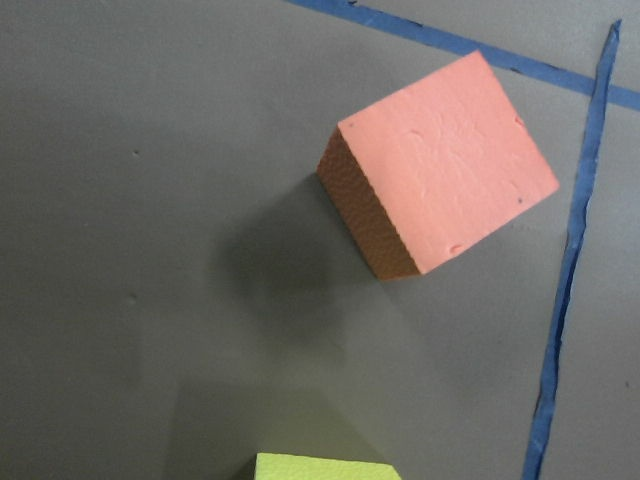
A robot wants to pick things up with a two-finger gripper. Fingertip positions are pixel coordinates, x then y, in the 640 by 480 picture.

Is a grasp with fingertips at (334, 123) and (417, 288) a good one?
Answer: Yes

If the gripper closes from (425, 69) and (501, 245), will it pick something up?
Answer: Yes

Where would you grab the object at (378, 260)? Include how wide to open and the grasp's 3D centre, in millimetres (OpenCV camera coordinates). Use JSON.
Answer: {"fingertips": [[372, 100], [475, 253]], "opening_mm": 76, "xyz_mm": [42, -27, 191]}

